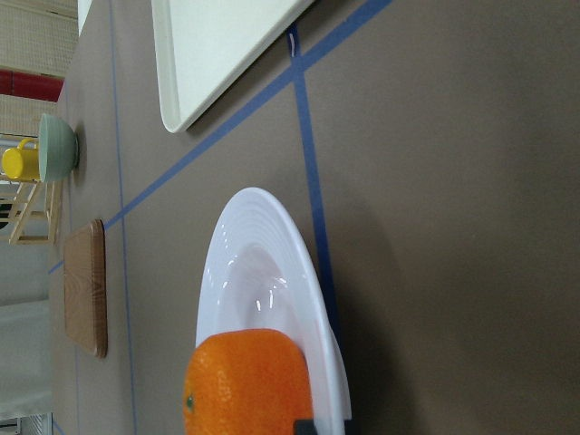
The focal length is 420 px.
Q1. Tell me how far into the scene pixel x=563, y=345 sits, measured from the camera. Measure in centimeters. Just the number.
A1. 13.6

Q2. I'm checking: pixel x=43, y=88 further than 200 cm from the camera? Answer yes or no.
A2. No.

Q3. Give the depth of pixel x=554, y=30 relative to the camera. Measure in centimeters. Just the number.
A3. 13.8

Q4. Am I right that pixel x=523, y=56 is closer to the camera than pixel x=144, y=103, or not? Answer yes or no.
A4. Yes.

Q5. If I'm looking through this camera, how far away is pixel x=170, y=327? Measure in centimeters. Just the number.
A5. 42.3

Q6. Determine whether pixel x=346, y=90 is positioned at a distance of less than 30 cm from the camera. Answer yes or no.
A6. Yes.

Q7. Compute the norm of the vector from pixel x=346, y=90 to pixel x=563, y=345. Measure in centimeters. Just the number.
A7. 14.7

